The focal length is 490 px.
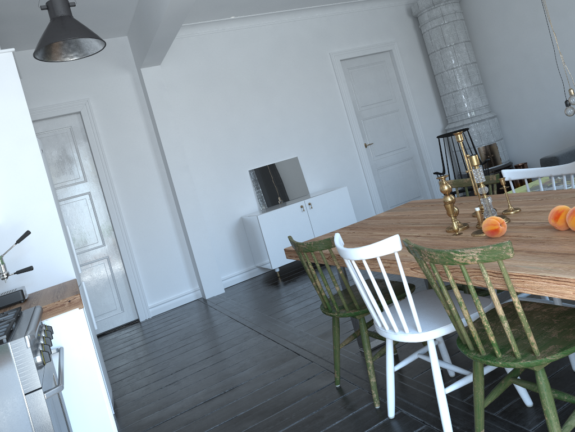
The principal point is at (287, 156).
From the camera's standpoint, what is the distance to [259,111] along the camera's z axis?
6.22 meters

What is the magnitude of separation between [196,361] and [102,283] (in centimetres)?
213

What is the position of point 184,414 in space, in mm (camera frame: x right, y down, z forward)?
(-583, 1455, 2795)

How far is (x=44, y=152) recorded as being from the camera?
10.7 ft

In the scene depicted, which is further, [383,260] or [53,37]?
[53,37]

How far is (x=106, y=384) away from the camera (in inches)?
123

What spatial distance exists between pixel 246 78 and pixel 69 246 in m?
3.49

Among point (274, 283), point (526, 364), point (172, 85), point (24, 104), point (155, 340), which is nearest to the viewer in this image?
point (526, 364)

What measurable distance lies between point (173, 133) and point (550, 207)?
4.21m

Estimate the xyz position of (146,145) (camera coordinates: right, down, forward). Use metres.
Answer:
(-1.60, -0.13, 5.59)

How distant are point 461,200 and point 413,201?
1.65ft

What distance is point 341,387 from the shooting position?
2591 mm

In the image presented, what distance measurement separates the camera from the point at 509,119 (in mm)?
6989

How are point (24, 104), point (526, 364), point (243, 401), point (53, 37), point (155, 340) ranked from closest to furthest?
point (526, 364)
point (53, 37)
point (243, 401)
point (24, 104)
point (155, 340)

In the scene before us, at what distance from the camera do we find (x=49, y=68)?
17.3 feet

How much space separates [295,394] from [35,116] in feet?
13.2

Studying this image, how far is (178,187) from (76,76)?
5.35 feet

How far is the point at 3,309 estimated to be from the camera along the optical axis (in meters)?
2.63

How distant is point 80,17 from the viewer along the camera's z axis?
4782mm

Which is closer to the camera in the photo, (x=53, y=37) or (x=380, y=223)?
(x=53, y=37)

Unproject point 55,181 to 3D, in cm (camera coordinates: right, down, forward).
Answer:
(-245, 26, 521)

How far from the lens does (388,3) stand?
727 cm
